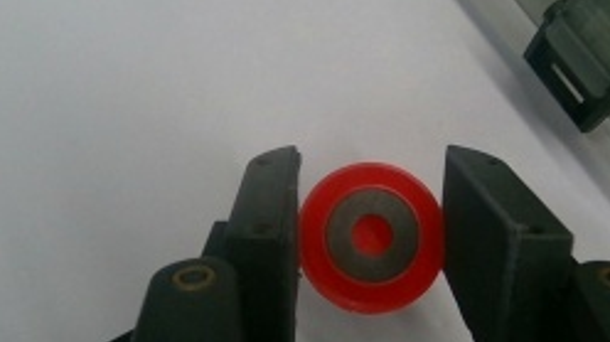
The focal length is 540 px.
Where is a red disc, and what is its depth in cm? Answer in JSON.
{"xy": [362, 296], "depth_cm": 8.6}
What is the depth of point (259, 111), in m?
0.152
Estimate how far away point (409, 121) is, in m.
0.147
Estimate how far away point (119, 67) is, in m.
0.161
